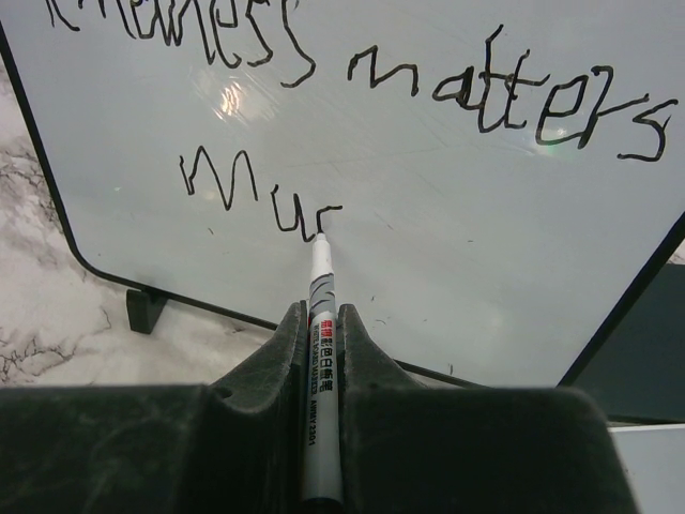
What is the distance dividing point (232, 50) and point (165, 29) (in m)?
0.029

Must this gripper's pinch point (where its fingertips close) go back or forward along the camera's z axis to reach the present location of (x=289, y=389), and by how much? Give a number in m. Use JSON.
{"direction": "back", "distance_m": 0.067}

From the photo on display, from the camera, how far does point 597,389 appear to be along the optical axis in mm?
236

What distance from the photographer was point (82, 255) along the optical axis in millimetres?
258

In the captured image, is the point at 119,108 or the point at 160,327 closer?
the point at 119,108

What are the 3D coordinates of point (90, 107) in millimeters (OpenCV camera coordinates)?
(-119, -71, 192)

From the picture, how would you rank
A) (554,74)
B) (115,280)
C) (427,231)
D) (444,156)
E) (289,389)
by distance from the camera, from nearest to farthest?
1. (289,389)
2. (554,74)
3. (444,156)
4. (427,231)
5. (115,280)

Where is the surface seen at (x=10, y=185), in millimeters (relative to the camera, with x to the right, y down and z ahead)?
(-257, -57, 317)

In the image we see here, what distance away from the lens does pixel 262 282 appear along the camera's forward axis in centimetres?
23.1

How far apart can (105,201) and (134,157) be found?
4.0cm

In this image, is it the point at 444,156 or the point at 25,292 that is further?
the point at 25,292

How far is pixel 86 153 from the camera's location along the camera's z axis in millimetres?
209

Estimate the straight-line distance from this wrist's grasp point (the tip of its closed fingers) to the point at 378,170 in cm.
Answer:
6.5

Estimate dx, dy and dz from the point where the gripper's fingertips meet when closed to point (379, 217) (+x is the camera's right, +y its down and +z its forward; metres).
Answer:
(0.021, -0.038, 0.039)

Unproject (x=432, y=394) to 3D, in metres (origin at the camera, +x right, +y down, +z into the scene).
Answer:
(0.007, 0.011, 0.034)

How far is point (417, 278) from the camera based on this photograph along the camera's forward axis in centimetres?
20.2

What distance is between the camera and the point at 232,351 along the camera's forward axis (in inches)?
10.41

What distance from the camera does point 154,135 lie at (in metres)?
0.193

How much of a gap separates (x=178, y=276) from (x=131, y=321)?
0.147 feet

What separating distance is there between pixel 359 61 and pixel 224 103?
61 mm

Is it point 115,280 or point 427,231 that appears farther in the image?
point 115,280

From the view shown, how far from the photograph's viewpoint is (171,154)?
197 mm

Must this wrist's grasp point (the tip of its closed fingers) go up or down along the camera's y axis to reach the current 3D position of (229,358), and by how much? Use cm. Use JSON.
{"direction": "down", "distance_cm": 4.2}

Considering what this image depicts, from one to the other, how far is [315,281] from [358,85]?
7.5cm

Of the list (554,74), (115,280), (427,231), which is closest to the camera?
(554,74)

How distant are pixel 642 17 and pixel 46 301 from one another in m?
0.340

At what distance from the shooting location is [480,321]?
20.8 cm
